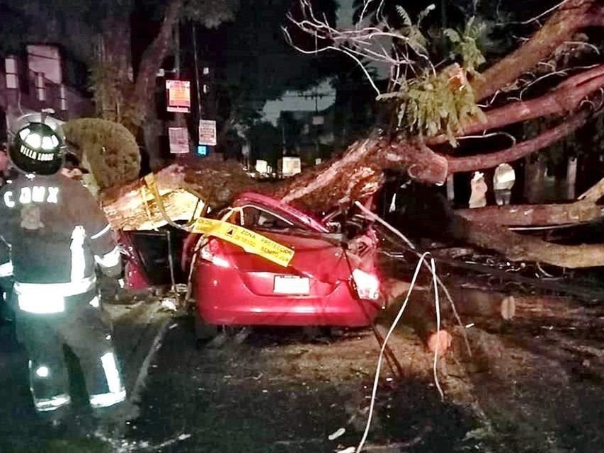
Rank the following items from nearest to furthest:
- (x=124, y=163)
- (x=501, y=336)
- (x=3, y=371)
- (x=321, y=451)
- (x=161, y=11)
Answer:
(x=321, y=451), (x=3, y=371), (x=501, y=336), (x=124, y=163), (x=161, y=11)

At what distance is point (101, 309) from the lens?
4.93 m

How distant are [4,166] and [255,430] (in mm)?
4004

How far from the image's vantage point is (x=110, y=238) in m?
4.65

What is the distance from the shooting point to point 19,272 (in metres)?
4.56

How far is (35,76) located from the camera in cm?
2042

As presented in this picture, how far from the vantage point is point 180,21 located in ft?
69.2

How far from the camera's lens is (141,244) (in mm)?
9381

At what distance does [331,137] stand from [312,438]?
3530cm

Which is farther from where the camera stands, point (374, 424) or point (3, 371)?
point (3, 371)

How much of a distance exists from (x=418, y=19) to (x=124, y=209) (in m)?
4.06

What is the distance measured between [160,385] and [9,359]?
1565mm

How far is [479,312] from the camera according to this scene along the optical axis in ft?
26.7

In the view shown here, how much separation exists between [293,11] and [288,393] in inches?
796

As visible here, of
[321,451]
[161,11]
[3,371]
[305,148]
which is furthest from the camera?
[305,148]

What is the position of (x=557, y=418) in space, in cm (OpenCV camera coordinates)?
(170, 128, 507)

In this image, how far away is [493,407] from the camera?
5274 millimetres

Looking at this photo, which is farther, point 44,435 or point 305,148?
point 305,148

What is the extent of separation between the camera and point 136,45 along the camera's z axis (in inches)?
1077

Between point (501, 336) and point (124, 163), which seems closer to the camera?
point (501, 336)

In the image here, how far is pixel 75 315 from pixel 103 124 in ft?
34.2

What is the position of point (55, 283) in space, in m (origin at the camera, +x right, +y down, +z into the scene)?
(-1.47, 0.34, 4.53)

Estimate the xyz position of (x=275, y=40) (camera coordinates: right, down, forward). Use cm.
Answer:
(-99, -704, 2873)
